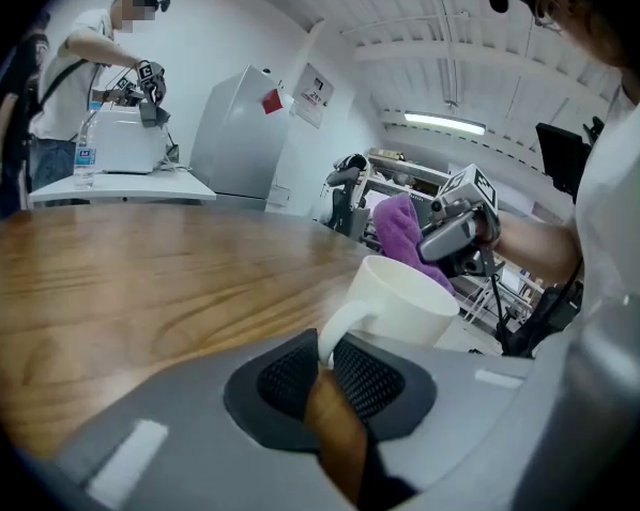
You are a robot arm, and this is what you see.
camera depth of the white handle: 97 millimeters
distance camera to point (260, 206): 1351 millimeters
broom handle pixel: Not visible
